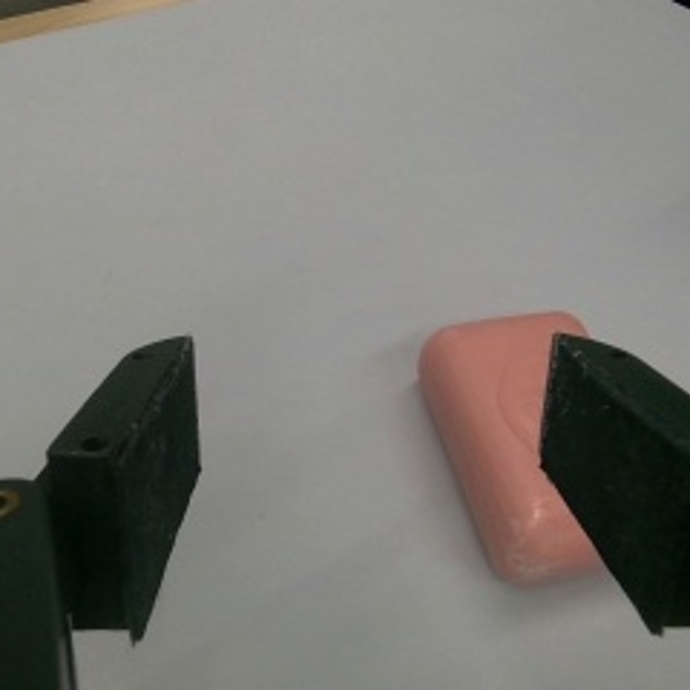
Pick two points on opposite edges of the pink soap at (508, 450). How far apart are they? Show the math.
Physical span ≈ 7.8 cm
Edge pixels: (500, 319), (517, 583)
Apparent span = sqrt((517 - 500)^2 + (583 - 319)^2) = 265 px
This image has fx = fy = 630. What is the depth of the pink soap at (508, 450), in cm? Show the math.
Distance from the camera = focal length * physical span / apparent span = 630 * 7.8 / 265 = 18.5 cm
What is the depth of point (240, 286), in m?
0.238
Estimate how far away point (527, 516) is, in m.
0.157
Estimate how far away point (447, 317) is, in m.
0.232
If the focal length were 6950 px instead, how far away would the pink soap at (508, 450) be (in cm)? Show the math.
Distance from the camera = focal length * physical span / apparent span = 6950 * 7.8 / 265 = 204.6 cm
